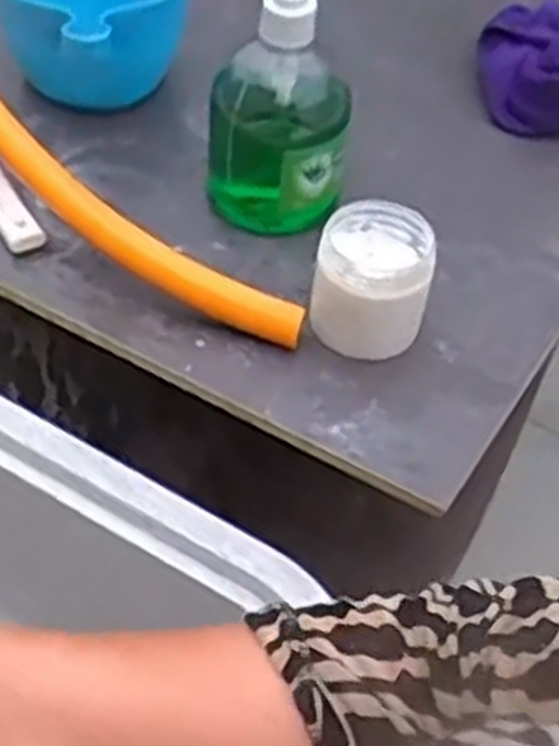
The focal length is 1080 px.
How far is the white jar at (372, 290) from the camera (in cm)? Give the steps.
Edges: (372, 199), (372, 362)
Physical size ≈ 9.3 cm
Size in pixels = 362 - 199 = 163 px
Distance from the camera = focal length · physical size / size in pixels = 1080 · 9.3 / 163 = 61.6 cm
